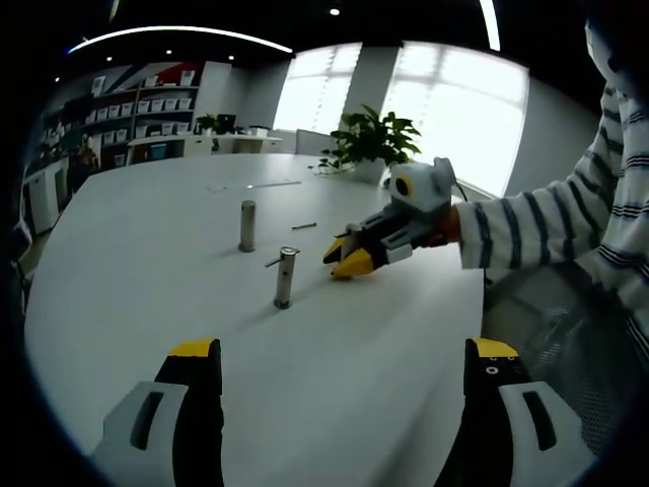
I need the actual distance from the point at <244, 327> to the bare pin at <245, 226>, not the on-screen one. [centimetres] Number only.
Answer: 13.1
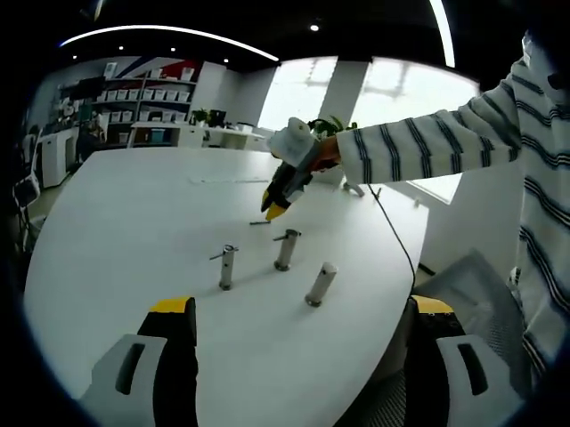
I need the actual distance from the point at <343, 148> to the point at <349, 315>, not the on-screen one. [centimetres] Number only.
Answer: 24.9
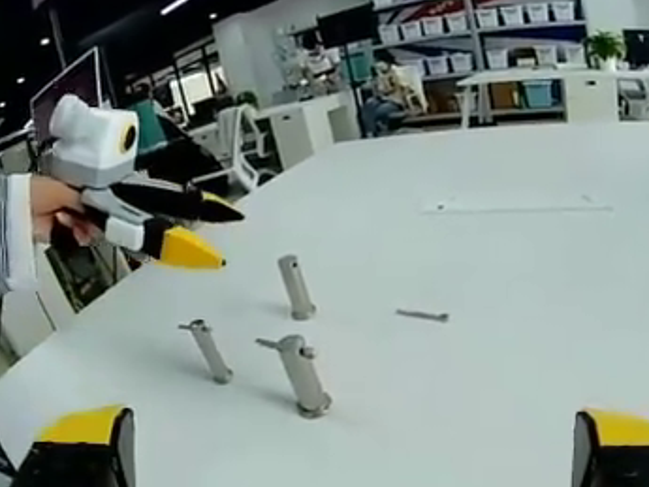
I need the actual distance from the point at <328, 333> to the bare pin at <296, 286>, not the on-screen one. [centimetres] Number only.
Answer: 5.6
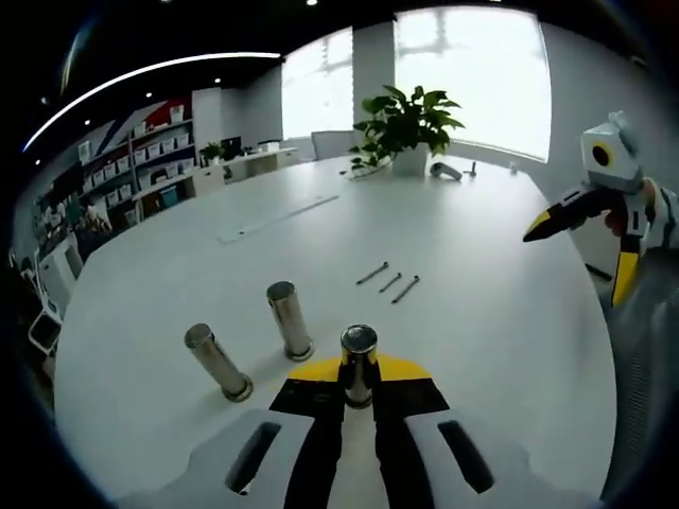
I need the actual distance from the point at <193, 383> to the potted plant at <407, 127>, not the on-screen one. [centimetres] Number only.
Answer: 86.6
